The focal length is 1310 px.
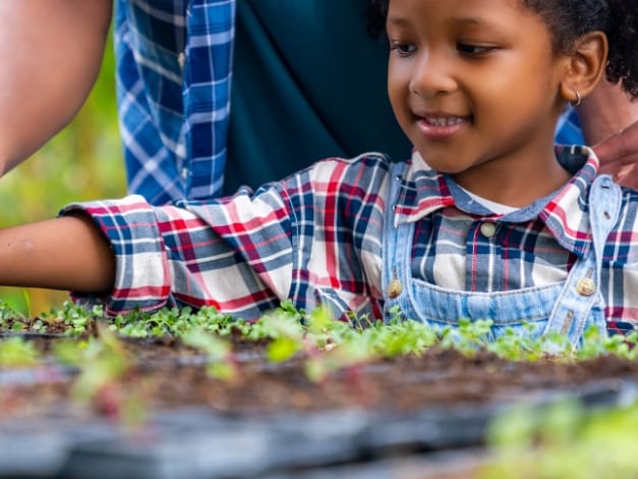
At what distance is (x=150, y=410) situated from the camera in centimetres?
125

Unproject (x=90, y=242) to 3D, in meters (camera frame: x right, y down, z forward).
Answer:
(-0.43, 0.00, 2.45)

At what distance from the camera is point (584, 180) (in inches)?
106

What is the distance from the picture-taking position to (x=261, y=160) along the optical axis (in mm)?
2993

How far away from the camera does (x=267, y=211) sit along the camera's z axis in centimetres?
267

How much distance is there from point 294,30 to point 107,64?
5073 mm

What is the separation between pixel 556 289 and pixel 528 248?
119 mm

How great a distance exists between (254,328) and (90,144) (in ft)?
22.8

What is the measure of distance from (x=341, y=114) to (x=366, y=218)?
346mm

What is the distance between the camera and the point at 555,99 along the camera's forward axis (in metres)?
2.75

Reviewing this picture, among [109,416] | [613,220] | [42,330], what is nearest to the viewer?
[109,416]

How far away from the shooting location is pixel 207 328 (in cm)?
219

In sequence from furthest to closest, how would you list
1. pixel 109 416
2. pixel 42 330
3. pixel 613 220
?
1. pixel 613 220
2. pixel 42 330
3. pixel 109 416

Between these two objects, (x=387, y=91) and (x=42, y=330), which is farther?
(x=387, y=91)

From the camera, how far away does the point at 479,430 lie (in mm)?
1248

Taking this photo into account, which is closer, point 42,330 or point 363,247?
point 42,330

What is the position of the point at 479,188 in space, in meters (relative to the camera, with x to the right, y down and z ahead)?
(0.34, -0.11, 2.74)

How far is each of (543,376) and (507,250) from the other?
3.56 ft

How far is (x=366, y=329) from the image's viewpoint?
89.1 inches

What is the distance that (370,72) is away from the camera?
296 cm

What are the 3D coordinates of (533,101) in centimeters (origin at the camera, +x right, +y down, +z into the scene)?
(43, -28, 264)

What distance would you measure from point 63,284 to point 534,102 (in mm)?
1004

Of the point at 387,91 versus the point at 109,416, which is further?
the point at 387,91
